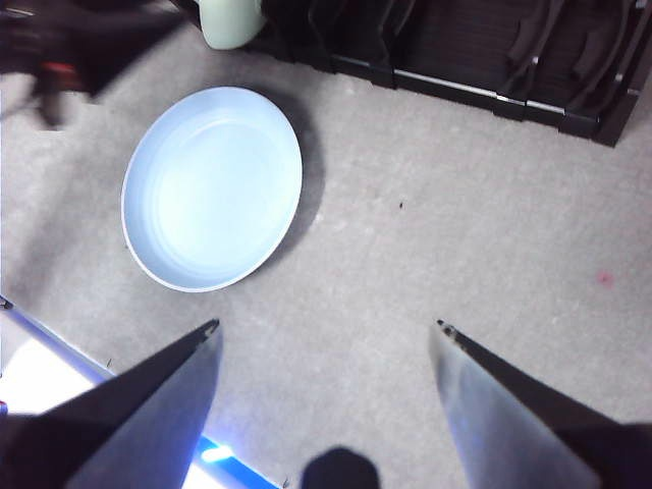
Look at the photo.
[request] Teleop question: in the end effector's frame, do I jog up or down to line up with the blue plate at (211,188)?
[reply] In the gripper's frame, the vertical direction toward the blue plate at (211,188) is down.
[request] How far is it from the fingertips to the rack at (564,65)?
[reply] From the end effector fingertips to the rack at (564,65) it is 332 mm.
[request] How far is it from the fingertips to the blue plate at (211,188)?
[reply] From the end effector fingertips to the blue plate at (211,188) it is 361 mm.
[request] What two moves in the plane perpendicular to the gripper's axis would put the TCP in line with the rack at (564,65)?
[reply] To center the rack at (564,65) on the tool axis, the gripper moves 180 mm to the right and 71 mm up.
